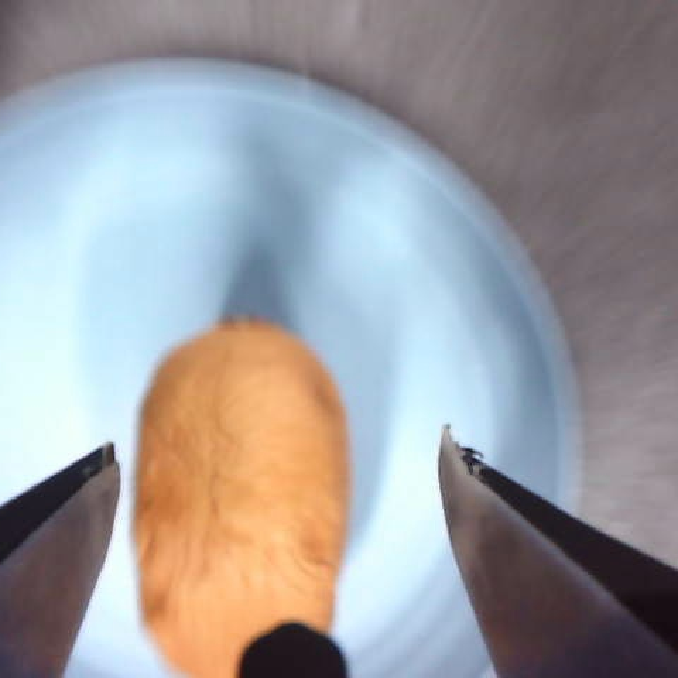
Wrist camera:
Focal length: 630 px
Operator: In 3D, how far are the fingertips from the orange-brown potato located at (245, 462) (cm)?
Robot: 0.8 centimetres
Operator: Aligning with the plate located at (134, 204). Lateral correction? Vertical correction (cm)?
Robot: 4.0 centimetres left, 4.3 centimetres up
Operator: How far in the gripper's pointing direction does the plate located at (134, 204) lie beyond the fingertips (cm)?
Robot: 6.2 centimetres
